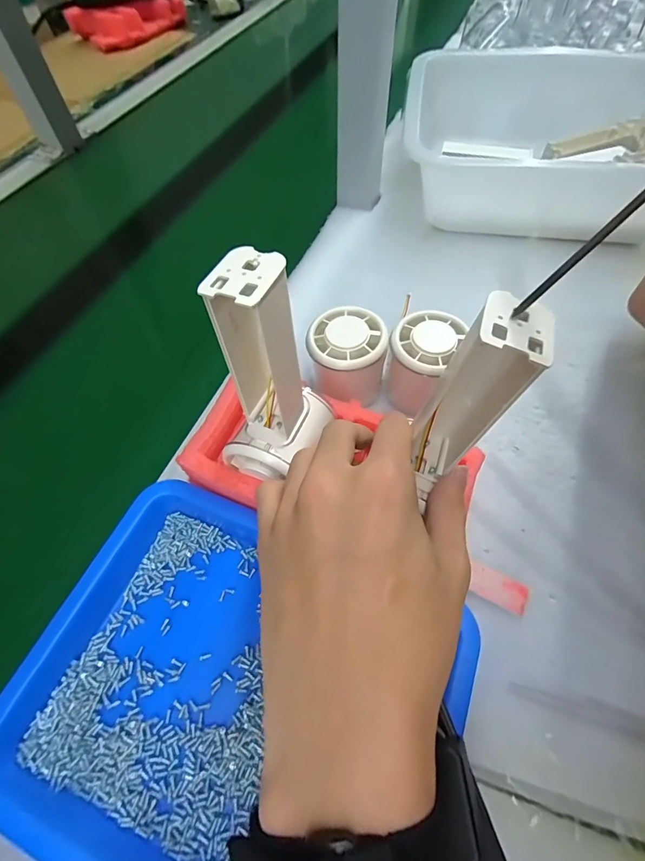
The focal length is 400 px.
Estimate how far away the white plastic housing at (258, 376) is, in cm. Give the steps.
Edge pixels: (247, 247), (283, 478)
True span: about 12.0 cm
Span in the image = sqrt((283 - 247)^2 + (478 - 247)^2) = 234 px
Distance from the camera = focal length * true span / span in the image = 400 * 12.0 / 234 = 20.5 cm
